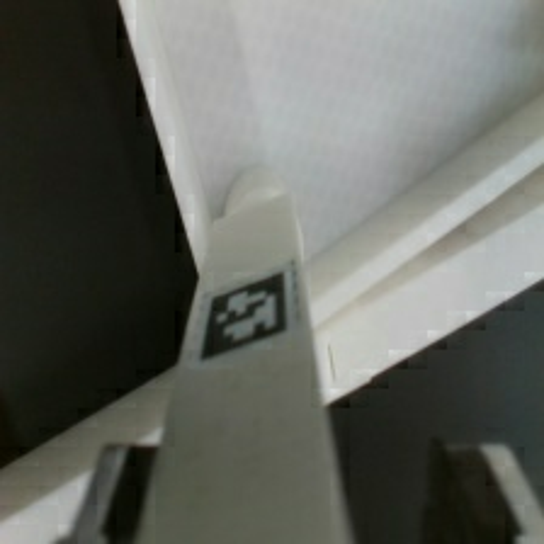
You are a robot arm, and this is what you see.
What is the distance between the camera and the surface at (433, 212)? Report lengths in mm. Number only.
165
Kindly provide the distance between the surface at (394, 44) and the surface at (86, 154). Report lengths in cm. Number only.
13.7
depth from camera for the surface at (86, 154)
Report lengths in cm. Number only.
16.6
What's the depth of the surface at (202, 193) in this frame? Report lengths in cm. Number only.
17.0
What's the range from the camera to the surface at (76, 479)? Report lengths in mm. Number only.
164
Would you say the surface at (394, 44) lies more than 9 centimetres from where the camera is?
yep
